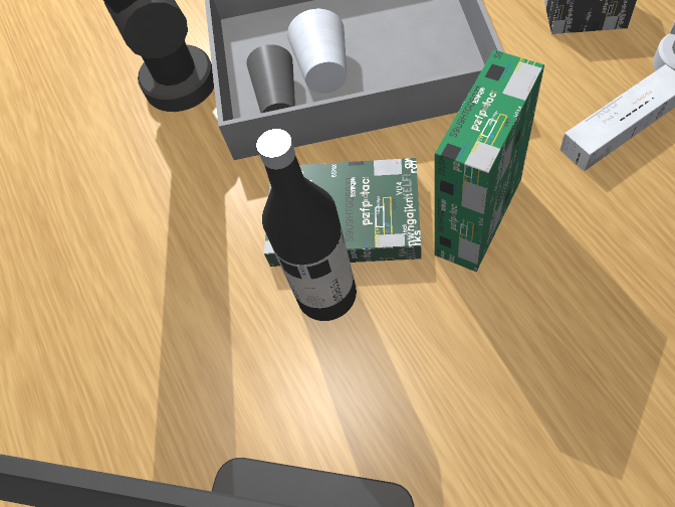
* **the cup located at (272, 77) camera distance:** 36 inches
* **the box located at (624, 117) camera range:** 33 inches
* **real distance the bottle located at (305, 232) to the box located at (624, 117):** 19 inches
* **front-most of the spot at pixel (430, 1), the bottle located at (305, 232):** the bottle located at (305, 232)
